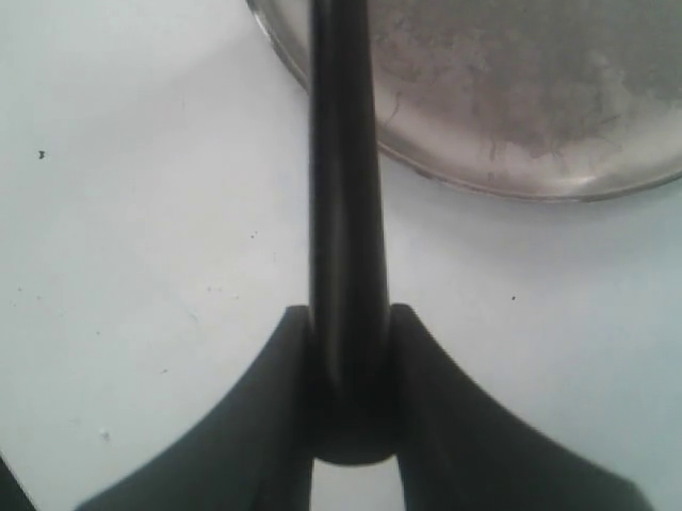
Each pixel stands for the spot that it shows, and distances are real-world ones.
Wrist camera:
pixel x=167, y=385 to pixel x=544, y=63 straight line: 0.212 metres
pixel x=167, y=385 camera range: 0.221 metres
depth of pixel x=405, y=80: 0.223 metres
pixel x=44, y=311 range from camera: 0.220 metres
